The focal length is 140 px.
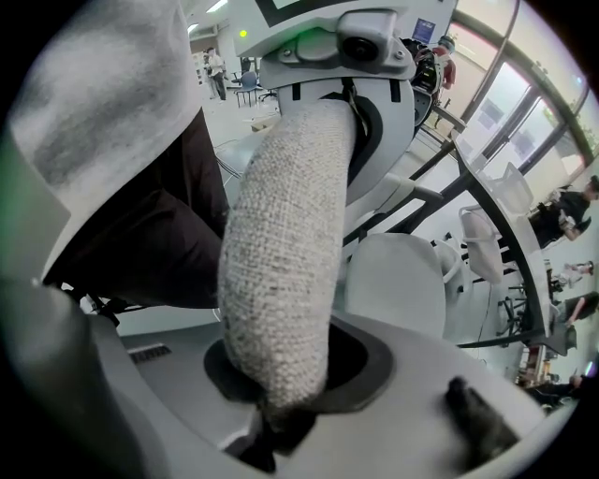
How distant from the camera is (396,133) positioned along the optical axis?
3.61 inches

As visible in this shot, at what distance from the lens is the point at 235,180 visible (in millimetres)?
1098

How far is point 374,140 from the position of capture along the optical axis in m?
0.10
